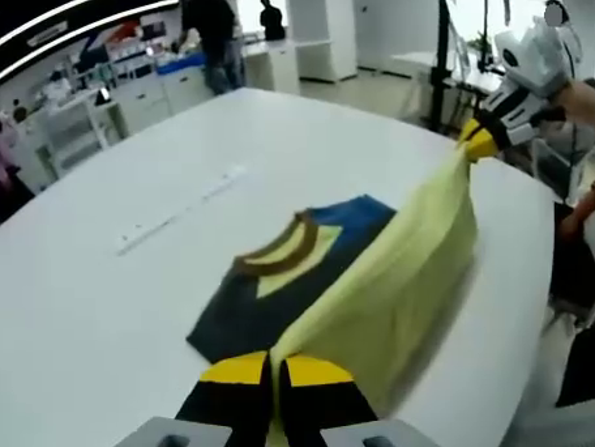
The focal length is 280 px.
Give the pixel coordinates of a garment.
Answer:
(409, 276)

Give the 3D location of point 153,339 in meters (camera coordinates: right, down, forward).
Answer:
(-0.173, 0.140, 0.282)

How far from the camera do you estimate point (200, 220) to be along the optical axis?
44.4cm

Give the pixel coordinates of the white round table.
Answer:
(41,322)

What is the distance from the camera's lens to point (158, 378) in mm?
244

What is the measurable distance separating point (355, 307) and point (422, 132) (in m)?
0.65

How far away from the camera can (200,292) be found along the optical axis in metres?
0.34

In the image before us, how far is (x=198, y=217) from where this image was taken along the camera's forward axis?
1.472 ft

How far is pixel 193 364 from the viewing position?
0.853 ft

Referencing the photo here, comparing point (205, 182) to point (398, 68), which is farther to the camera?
point (398, 68)

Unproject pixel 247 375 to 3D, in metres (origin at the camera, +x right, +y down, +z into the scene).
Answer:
(-0.017, 0.055, 0.088)

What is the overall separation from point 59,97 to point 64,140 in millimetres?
3944

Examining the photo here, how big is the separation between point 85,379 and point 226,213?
339 millimetres

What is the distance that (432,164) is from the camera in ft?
1.73

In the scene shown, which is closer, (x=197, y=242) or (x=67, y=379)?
(x=67, y=379)

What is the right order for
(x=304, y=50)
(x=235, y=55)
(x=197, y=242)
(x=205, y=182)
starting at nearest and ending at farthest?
(x=197, y=242) → (x=205, y=182) → (x=235, y=55) → (x=304, y=50)

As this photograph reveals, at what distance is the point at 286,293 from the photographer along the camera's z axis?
319 millimetres

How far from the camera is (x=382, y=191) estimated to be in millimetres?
465

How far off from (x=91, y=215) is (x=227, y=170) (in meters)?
0.33
